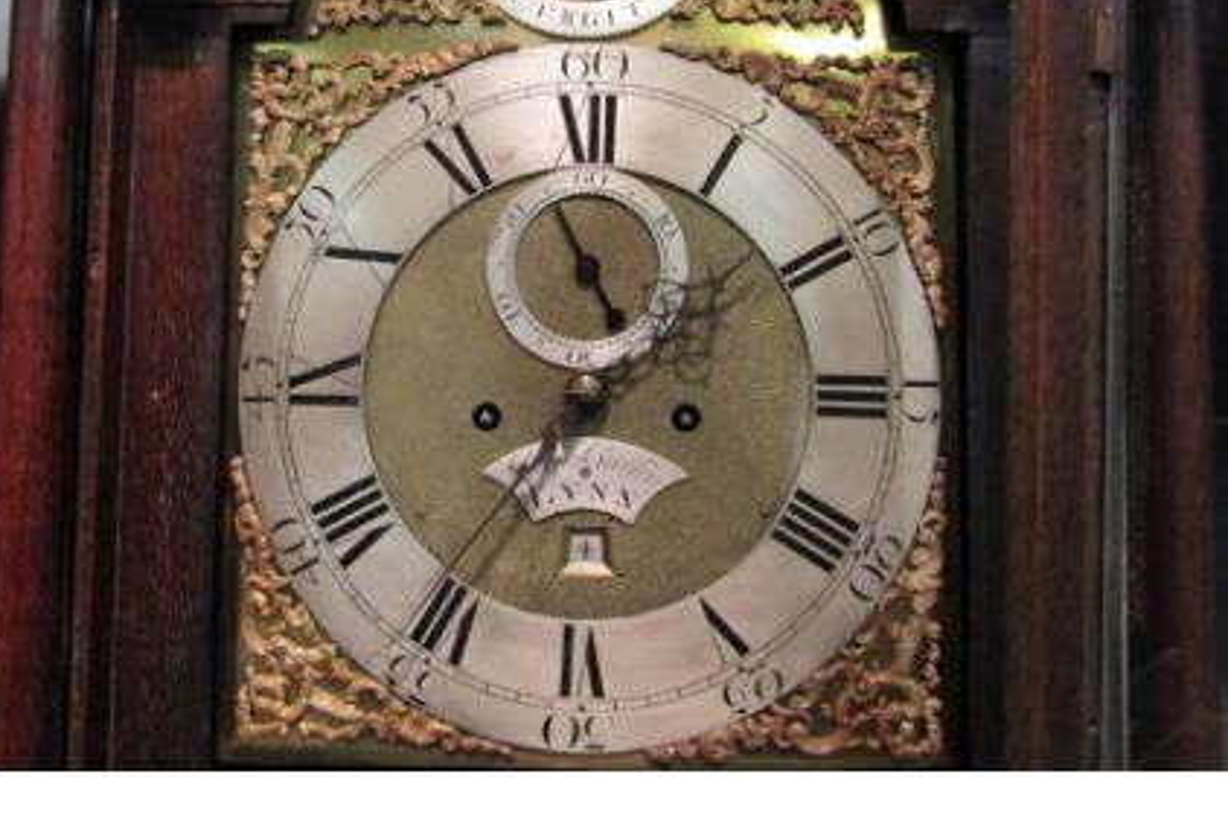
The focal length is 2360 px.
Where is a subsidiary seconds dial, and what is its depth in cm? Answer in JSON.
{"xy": [592, 266], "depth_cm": 102.1}
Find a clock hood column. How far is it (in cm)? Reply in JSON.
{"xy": [36, 344], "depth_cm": 95.6}
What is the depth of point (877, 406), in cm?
101.7
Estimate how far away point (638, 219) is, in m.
1.027
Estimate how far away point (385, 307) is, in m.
1.025
